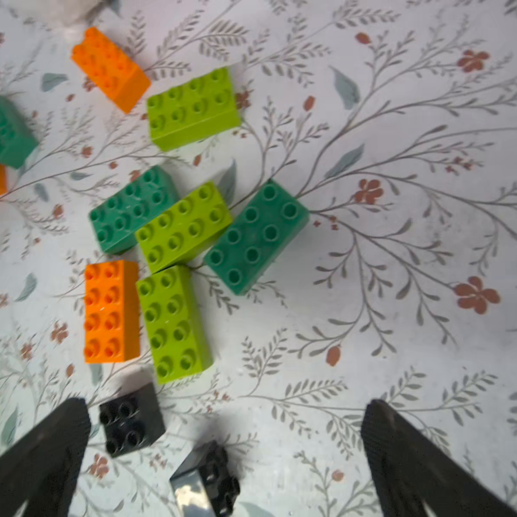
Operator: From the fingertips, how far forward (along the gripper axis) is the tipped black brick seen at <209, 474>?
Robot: Roughly 0.029 m.
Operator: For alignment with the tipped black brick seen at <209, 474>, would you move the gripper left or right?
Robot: Left.
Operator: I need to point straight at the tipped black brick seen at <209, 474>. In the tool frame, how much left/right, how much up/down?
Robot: 0.010 m left and 0.085 m down.
